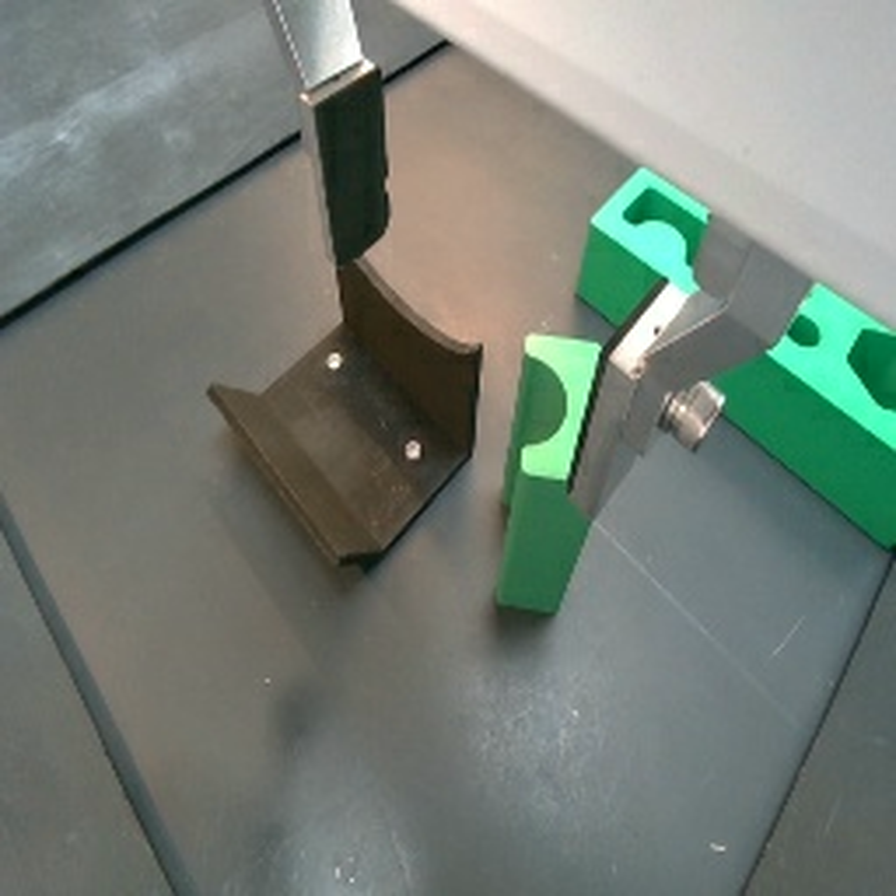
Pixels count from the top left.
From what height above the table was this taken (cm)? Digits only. 28.4
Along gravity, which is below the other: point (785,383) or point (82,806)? point (82,806)
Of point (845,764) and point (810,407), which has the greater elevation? point (810,407)
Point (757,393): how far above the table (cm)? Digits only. 2.7
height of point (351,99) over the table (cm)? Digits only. 20.7
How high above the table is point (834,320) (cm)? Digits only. 5.1
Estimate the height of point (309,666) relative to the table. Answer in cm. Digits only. 0.0
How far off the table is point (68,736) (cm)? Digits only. 1.9
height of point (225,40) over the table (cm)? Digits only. 0.0
